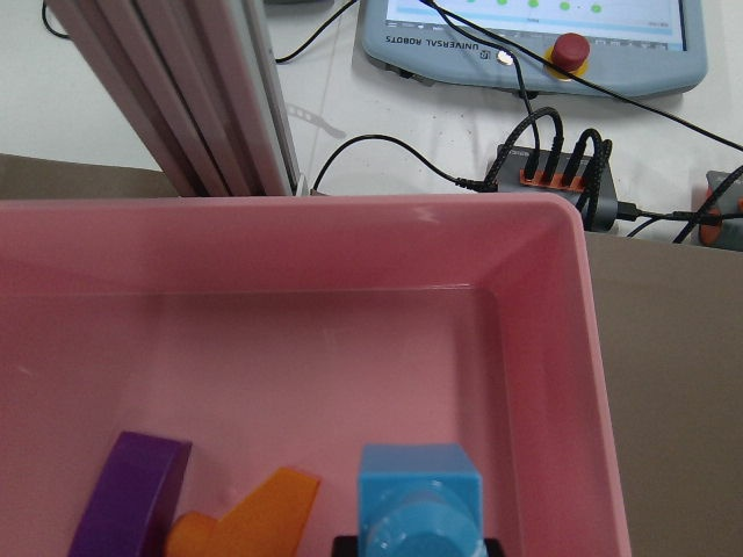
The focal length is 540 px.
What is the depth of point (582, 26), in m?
0.477
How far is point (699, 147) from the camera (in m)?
0.475
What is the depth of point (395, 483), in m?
0.137
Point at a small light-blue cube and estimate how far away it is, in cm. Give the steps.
Pixel: (419, 490)
Opposite edges: (359, 500), (481, 500)
Size in the image = 481 - 359 = 122 px
True size ≈ 3.2 cm
Depth = focal length · true size / size in the image = 540 · 3.2 / 122 = 14.2 cm
